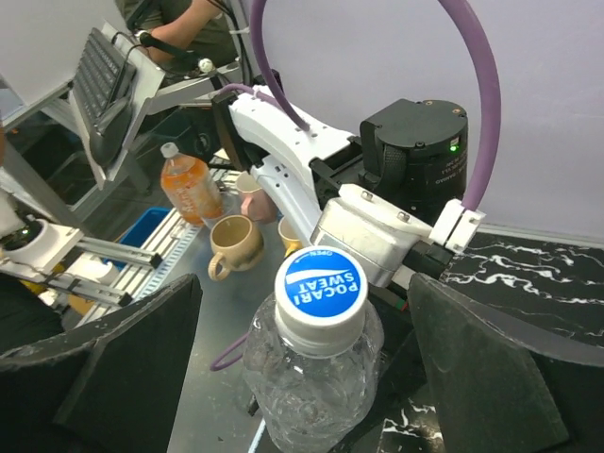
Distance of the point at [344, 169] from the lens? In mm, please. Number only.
328

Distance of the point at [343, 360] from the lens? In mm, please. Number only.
133

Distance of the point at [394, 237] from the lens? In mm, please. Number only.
156

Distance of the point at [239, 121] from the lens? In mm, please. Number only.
440

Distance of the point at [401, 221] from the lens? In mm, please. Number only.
168

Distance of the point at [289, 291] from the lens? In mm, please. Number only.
113

